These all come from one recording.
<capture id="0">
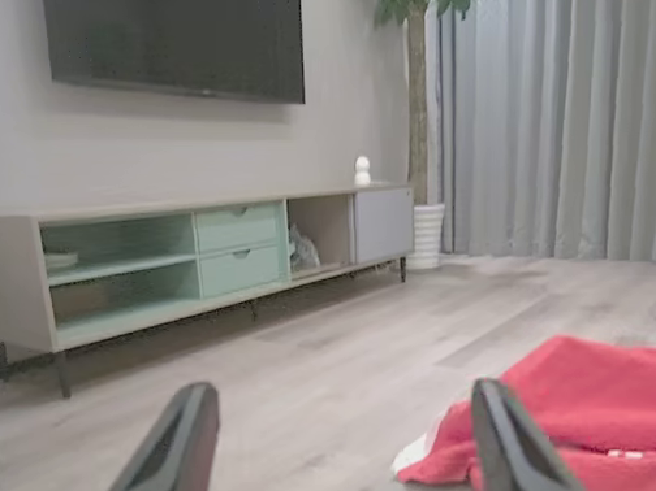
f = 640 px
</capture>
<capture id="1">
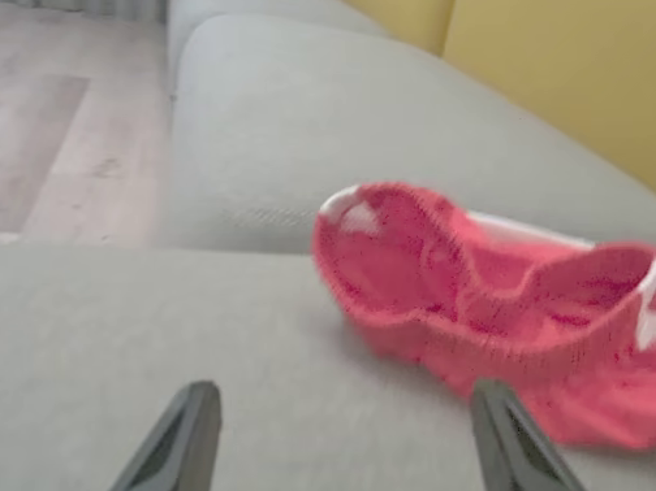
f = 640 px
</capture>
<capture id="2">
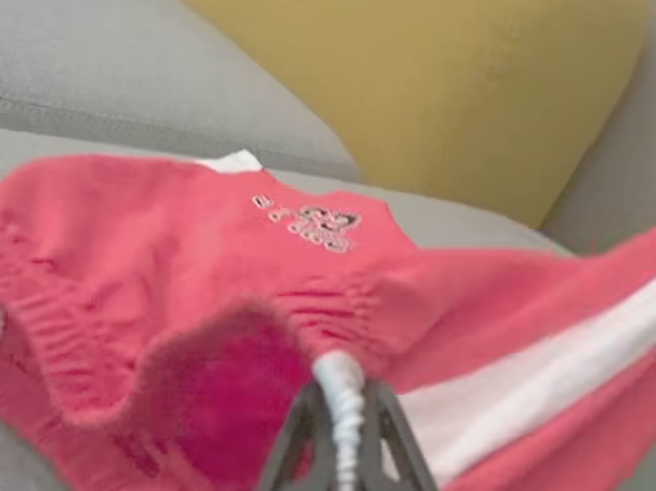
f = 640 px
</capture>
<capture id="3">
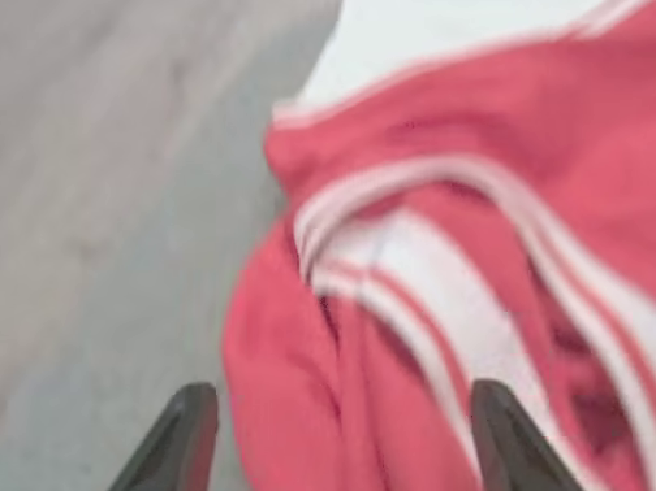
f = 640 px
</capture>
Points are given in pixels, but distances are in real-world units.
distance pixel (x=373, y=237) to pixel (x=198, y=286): 0.08 m.
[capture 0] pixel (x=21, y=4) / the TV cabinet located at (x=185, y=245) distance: 0.84 m.
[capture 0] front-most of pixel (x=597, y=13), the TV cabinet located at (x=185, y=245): The TV cabinet located at (x=185, y=245).
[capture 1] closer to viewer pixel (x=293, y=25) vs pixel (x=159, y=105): Pixel (x=293, y=25).
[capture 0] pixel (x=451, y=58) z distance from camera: 4.12 m.
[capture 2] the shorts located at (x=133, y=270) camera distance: 0.20 m.
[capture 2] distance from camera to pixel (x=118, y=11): 0.76 m.
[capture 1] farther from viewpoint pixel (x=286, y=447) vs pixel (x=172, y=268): Pixel (x=172, y=268).
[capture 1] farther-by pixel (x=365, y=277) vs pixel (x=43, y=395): 0.06 m.
